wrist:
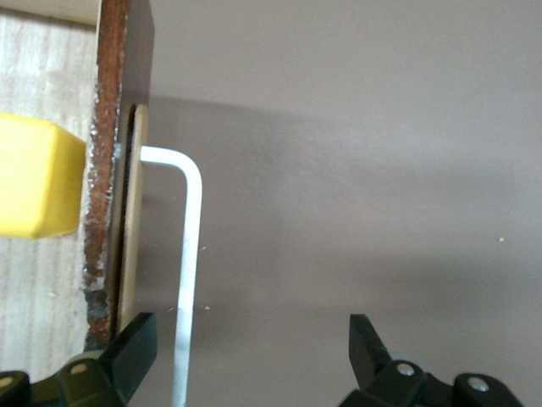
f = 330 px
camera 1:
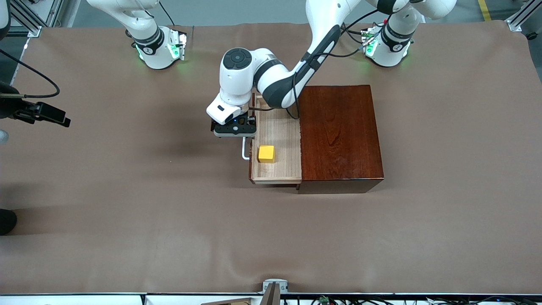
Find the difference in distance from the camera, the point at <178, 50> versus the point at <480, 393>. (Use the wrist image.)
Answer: 0.208 m
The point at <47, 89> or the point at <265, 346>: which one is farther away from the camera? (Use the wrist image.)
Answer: the point at <265, 346>
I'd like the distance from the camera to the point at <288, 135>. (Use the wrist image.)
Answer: 0.316 m
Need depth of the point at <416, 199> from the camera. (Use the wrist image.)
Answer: 0.338 m
